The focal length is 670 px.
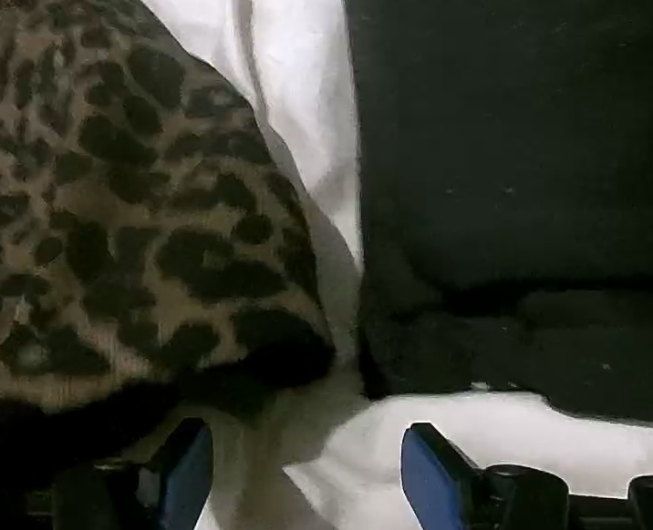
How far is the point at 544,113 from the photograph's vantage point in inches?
6.87

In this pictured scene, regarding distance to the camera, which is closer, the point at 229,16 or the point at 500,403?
the point at 500,403

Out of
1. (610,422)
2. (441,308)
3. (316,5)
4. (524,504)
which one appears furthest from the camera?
(316,5)

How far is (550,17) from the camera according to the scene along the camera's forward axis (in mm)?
187

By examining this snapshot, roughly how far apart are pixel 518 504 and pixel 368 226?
0.126m

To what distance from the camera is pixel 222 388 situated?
188mm

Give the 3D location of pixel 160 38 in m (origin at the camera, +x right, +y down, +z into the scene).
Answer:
(-0.070, -0.096, 0.273)

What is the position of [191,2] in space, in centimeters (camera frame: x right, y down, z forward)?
(-6.4, -12.6, 30.7)

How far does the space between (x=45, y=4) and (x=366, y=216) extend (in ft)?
0.736

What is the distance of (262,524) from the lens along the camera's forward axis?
0.548ft

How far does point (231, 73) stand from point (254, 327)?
0.134 meters

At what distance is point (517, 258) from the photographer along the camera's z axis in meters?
0.162

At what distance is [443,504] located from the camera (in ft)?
0.333

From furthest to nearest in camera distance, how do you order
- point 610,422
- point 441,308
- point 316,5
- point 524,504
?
point 316,5, point 441,308, point 610,422, point 524,504

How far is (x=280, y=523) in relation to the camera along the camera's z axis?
0.167 metres

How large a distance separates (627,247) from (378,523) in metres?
0.091

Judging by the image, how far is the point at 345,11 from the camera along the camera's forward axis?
0.253m

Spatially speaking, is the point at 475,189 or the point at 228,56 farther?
the point at 228,56

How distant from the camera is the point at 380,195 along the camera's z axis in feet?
0.665

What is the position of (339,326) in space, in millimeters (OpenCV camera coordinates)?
(4, 18, 201)

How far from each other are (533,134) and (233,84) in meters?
0.128

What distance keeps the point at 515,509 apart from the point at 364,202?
0.138 m

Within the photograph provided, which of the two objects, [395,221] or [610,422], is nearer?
[610,422]
